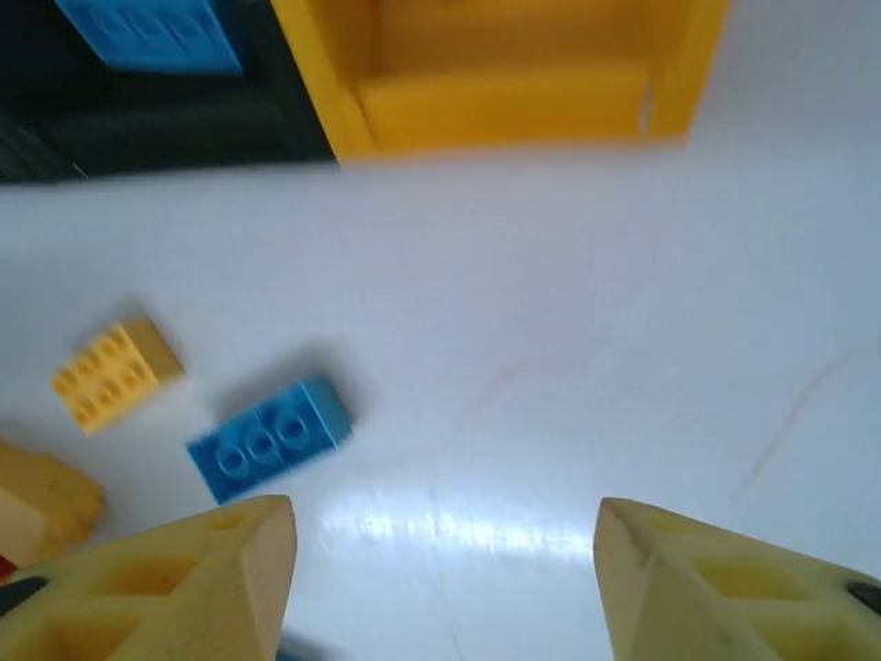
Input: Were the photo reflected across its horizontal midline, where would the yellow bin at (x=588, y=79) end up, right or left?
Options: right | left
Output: right
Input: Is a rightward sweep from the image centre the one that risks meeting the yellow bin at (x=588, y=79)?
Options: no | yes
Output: yes
